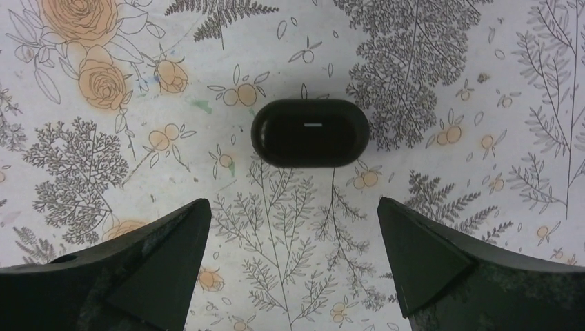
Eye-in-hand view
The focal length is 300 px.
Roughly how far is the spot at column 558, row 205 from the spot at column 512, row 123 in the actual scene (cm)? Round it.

8 cm

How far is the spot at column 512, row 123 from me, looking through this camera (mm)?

190 mm

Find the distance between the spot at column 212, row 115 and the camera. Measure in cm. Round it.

18 cm

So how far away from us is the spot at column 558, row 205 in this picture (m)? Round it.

0.21 m

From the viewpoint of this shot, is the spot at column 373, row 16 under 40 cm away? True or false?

true

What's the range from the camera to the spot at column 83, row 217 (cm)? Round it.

19 cm

